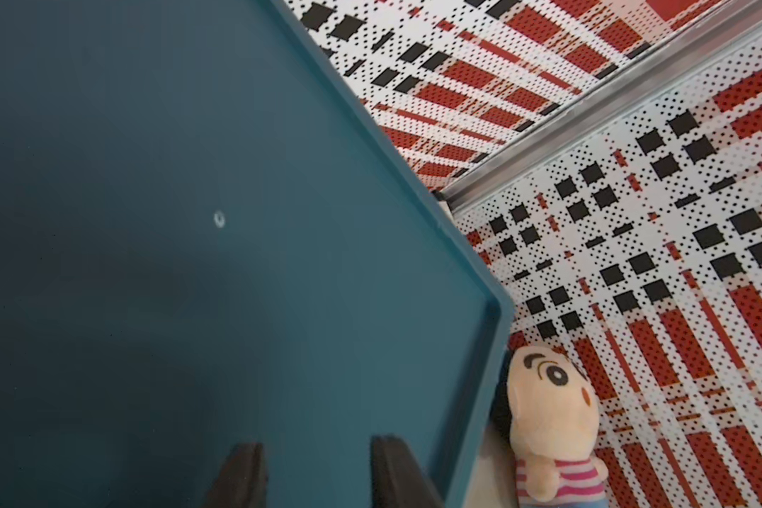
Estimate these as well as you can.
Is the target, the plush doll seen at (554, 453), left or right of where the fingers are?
right
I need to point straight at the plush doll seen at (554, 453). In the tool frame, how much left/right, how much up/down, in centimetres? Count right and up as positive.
[22.6, -31.2]
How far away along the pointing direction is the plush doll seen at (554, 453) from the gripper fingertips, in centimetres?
23.0
